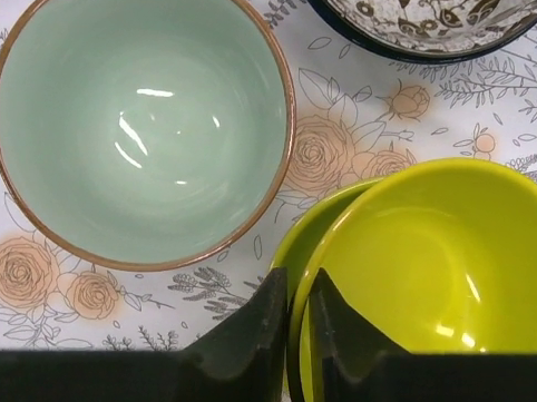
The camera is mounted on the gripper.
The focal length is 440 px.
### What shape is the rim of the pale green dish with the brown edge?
Round

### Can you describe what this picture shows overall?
A dark gripper is at the rim of a bright yellow-green bowl, with another yellow-green rim just behind it. A pale green bowl with a brown rim sits at the upper left, and part of a dark-rimmed, patterned dish shows at the top right. They are on a white surface printed with peach flowers and grey leaves.

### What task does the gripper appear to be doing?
Handling or stacking bowls

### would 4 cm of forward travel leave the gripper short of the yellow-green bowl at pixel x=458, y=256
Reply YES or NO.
NO

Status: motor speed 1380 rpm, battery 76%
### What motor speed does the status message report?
The reported motor speed is 1380 rpm.

